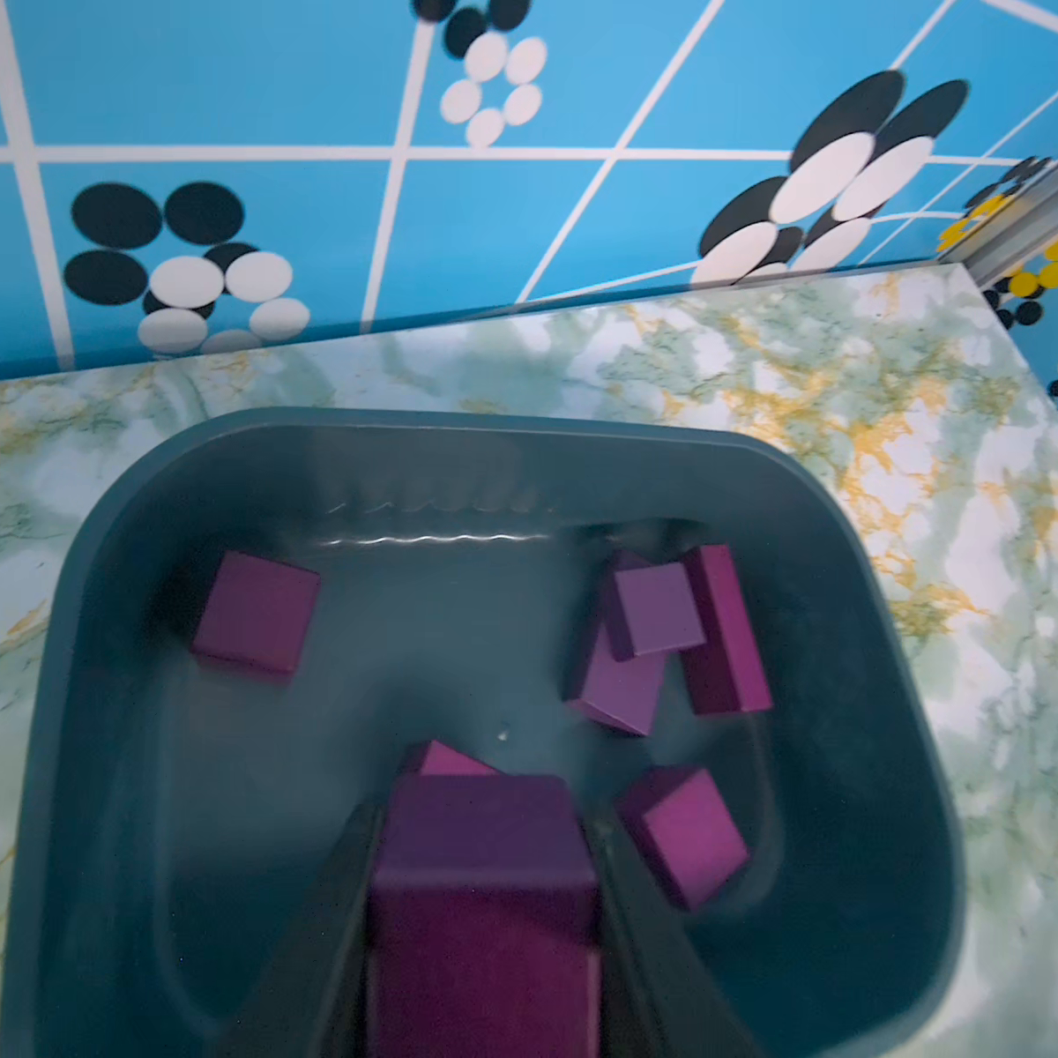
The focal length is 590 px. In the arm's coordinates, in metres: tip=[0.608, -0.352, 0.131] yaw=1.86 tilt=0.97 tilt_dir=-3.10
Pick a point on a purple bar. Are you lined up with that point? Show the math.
Purple bar: at (480, 918)
Going straight down, the gripper lands at: (472, 830)
Offset right in the image ≈ -0.006 m
Offset up in the image ≈ -0.007 m
Image right, in the arm's axes = (cos(yaw), sin(yaw)) = (cos(1.86), sin(1.86)) = (-0.285, 0.958)
Image up, in the arm's axes = (-sin(yaw), cos(yaw)) = (-0.958, -0.285)
Move = offset right · image right + offset up · image up = -0.006 · (-0.285, 0.958) + (-0.007) · (-0.958, -0.285) = (0.008, -0.004) m
Goal = tip + move = (0.608, -0.352) + (0.008, -0.004) = (0.616, -0.356) m
Length of the move = √(0.008² + (-0.004)²) = 0.009 m
Lined up (within 0.02 m)? 0.009 < 0.02, so yes
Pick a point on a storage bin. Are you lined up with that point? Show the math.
Storage bin: at (108, 642)
Going straight down, the gripper lands at: (472, 830)
Offset right in the image ≈ -0.071 m
Offset up in the image ≈ 0.038 m
Image right, in the arm's axes = (cos(yaw), sin(yaw)) = (cos(1.86), sin(1.86)) = (-0.285, 0.958)
Image up, in the arm's axes = (-sin(yaw), cos(yaw)) = (-0.958, -0.285)
Move = offset right · image right + offset up · image up = -0.071 · (-0.285, 0.958) + 0.038 · (-0.958, -0.285) = (-0.016, -0.079) m
Goal = tip + move = (0.608, -0.352) + (-0.016, -0.079) = (0.592, -0.431) m
Length of the move = √((-0.016)² + (-0.079)²) = 0.081 m
Lined up (within 0.02 m)? 0.081 ≥ 0.02, so no
